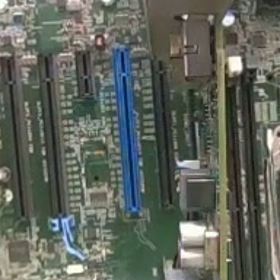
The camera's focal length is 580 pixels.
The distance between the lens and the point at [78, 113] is 32.6 cm.
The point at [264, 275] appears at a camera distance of 32.5 cm.
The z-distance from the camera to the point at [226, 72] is 31.4 cm.
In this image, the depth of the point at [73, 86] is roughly 32.6 cm.
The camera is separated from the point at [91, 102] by 32.7 cm.
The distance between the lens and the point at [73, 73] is 32.7 cm.
